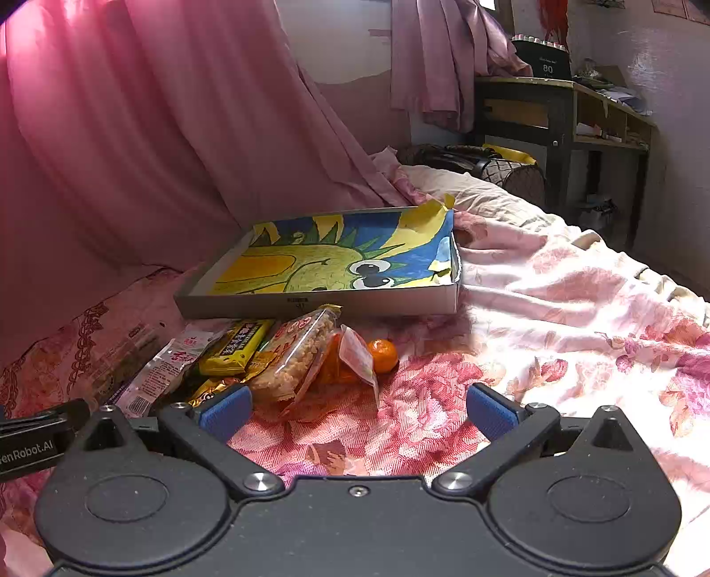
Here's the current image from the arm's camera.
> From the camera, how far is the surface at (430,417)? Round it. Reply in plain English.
Seen from the camera, the surface at (430,417) lies at a depth of 0.27 meters.
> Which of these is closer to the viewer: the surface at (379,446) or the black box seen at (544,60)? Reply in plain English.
When the surface at (379,446) and the black box seen at (544,60) are compared by distance to the camera, the closer is the surface at (379,446).
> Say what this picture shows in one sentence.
A gripper is held over a bed with a floral pink cover, where snack packets and an orange fruit lie in front of a shallow box with a colourful cartoon picture, with pink curtains and a desk behind.
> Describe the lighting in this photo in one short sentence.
Daylight brightens the bed and glows through the pink curtain, while the far corner by the desk is dimmer.
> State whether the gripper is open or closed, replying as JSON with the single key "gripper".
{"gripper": "open"}
